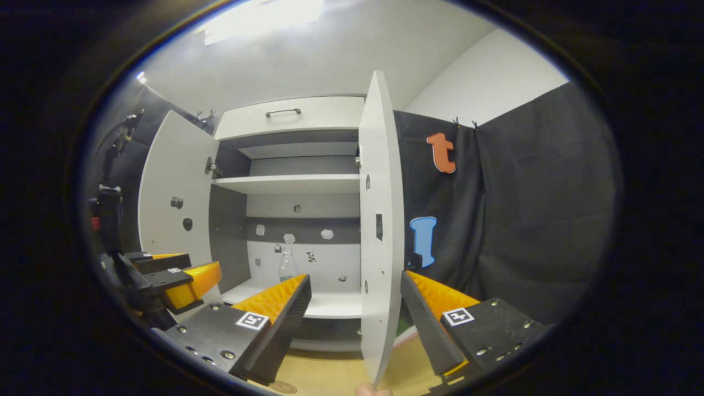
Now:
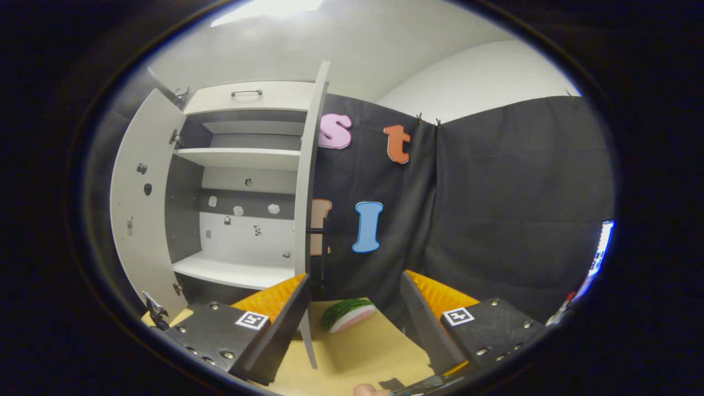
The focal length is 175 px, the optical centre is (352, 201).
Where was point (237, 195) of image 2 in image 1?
[286, 222]
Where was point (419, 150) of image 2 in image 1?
[463, 157]
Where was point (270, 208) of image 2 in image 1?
[324, 233]
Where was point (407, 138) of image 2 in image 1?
[450, 146]
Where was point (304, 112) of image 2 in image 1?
[354, 130]
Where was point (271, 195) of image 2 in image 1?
[323, 220]
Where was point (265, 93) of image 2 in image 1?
[305, 111]
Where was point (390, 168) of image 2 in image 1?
[439, 179]
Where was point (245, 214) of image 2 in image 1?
[297, 241]
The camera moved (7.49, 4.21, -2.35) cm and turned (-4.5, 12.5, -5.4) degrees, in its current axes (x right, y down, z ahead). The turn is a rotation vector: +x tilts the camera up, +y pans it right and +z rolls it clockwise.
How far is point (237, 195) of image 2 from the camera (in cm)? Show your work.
Match in image 1: (286, 222)
Lens distortion: too large to triangulate
Estimated depth: about 64.6 cm
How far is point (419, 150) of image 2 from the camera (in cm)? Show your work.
Match in image 1: (463, 157)
Lens distortion: too large to triangulate
Estimated depth: about 100.6 cm
